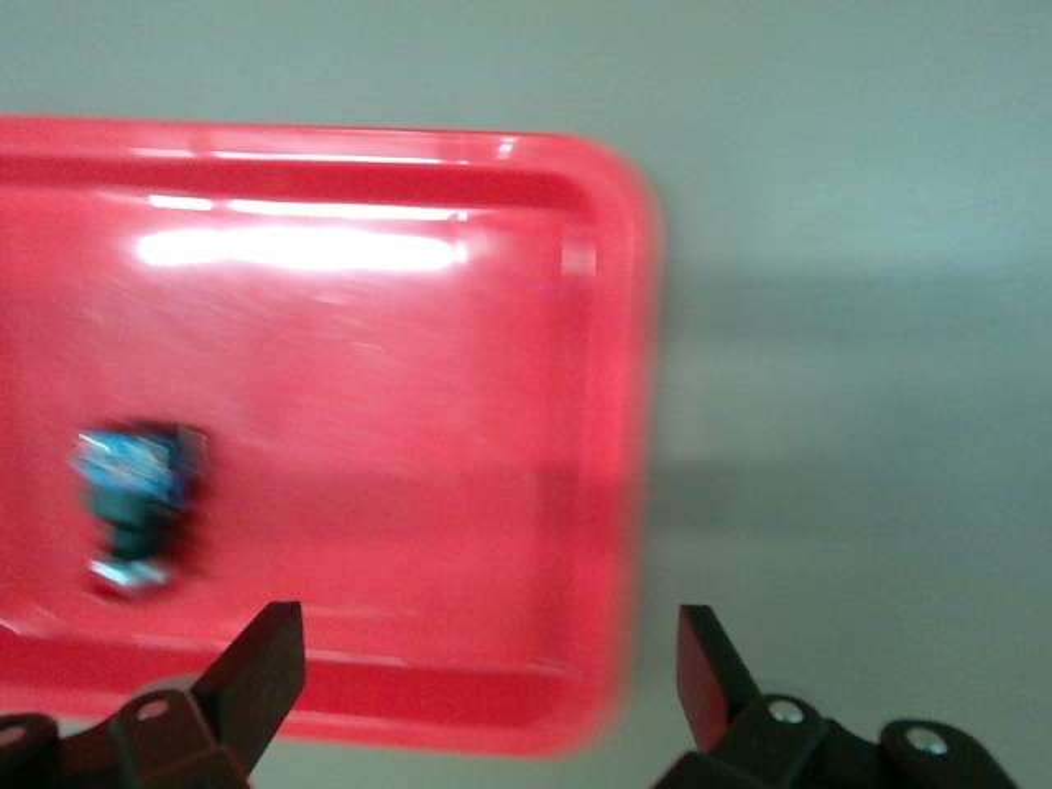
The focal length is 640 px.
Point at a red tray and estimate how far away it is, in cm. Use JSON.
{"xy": [327, 245], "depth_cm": 27.3}
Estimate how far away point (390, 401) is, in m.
0.29
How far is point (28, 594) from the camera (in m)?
0.32
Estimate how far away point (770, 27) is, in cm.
24.9
